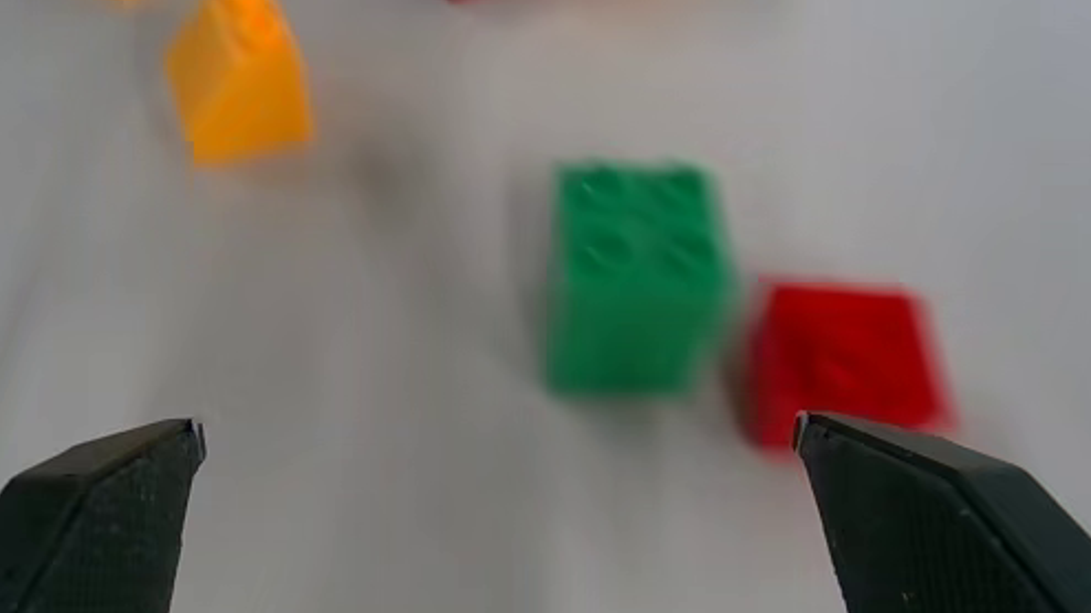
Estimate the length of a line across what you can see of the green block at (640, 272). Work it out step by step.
Physical size ≈ 4.8 cm
Edges: (637, 395), (644, 166)
Size in pixels = sqrt((644 - 637)^2 + (395 - 166)^2) = 229 px
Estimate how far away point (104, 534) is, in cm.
7.5
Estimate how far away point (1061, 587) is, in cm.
6.3
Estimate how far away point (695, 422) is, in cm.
18.3
